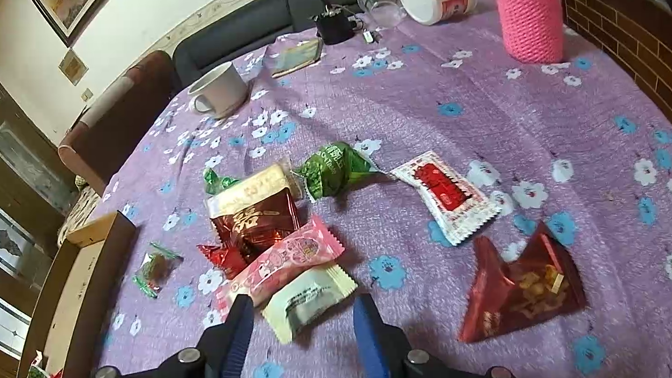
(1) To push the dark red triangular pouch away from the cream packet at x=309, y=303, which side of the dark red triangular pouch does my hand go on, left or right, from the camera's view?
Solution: left
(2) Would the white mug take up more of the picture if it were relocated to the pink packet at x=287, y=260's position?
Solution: yes
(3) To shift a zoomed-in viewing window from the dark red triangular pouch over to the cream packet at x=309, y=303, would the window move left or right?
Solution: left
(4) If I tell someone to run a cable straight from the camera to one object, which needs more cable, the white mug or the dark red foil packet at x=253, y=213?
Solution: the white mug
